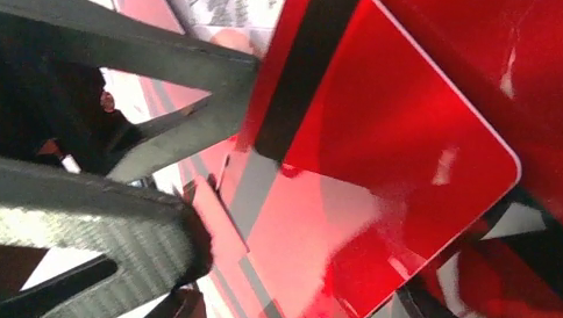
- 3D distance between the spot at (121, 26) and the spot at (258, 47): 3.4 centimeters.
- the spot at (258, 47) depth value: 12.2 centimeters.
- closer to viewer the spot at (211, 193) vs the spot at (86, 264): The spot at (86, 264).
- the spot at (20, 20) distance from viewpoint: 12.4 centimeters.
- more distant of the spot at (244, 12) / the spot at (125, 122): The spot at (125, 122).
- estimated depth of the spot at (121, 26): 12.2 centimeters.
